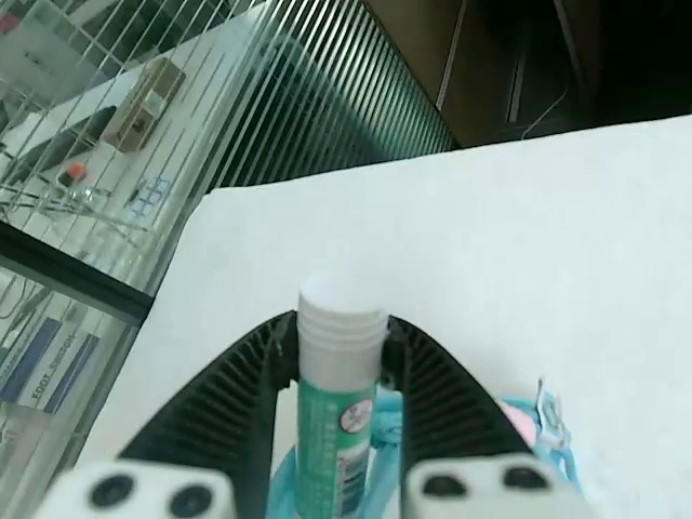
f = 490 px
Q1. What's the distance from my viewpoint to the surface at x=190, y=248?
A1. 67.1 cm

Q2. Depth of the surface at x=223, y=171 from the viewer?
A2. 85.0 cm

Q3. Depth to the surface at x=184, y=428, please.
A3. 8.9 cm

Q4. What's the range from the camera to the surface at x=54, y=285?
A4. 59.7 cm

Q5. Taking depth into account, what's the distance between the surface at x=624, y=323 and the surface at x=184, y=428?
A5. 32.4 cm

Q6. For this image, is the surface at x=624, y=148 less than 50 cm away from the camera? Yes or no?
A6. Yes

